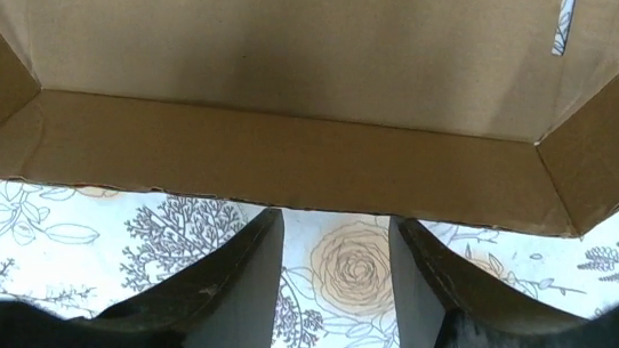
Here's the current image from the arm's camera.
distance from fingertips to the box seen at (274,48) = 2.5 in
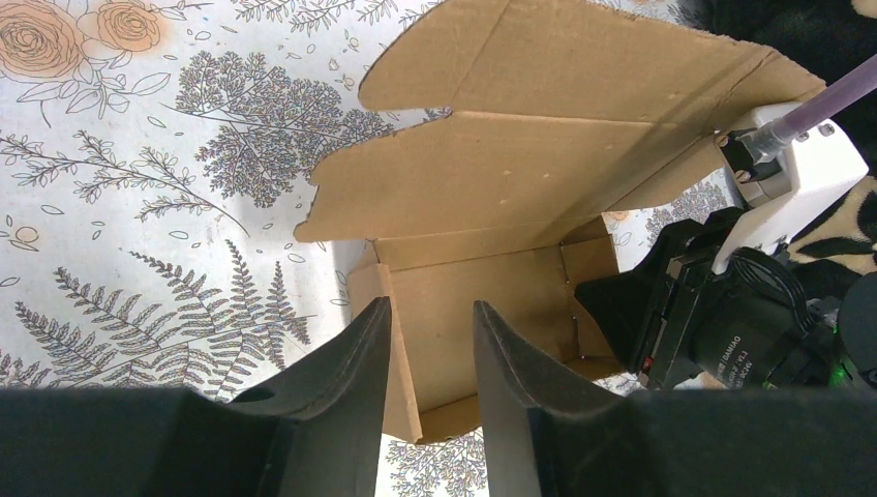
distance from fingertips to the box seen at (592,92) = 3.7 in
